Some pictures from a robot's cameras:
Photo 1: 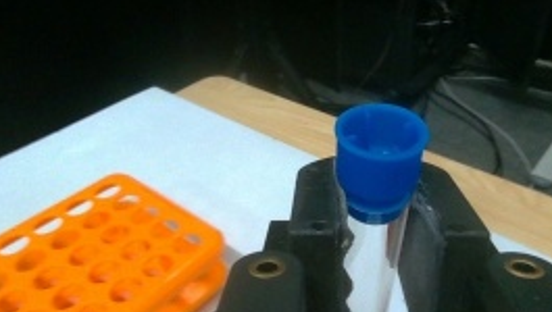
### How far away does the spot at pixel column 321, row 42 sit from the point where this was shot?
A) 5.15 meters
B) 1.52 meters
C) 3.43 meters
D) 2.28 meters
B

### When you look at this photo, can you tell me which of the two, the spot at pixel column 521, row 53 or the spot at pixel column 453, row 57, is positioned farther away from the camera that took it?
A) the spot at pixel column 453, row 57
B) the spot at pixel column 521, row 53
A

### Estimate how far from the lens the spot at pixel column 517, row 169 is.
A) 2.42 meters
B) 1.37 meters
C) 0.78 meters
B

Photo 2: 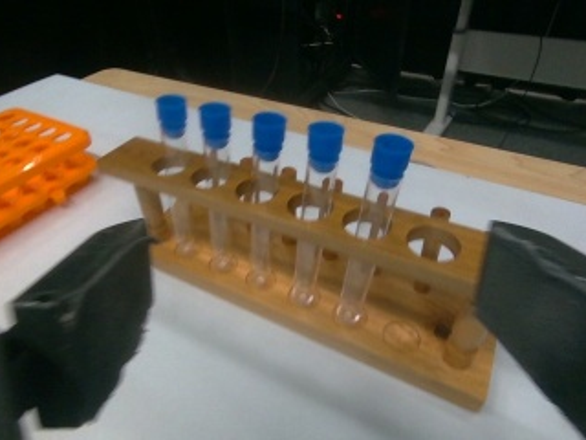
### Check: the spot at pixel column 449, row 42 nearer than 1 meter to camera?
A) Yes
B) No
B

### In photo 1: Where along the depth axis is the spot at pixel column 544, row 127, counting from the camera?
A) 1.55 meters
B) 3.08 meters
A

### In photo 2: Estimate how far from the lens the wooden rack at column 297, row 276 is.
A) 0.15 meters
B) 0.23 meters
B

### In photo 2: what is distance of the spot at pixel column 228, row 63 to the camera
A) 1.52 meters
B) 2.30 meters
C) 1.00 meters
A

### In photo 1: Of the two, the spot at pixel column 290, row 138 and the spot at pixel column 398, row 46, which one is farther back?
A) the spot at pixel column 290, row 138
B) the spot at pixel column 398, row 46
B

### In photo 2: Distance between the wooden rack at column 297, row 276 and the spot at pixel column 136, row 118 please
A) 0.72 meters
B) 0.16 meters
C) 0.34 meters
C

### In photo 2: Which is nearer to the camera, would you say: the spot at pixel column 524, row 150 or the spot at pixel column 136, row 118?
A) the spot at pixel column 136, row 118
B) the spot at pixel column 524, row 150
A

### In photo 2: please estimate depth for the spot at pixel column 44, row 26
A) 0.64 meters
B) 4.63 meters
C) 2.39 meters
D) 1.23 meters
D

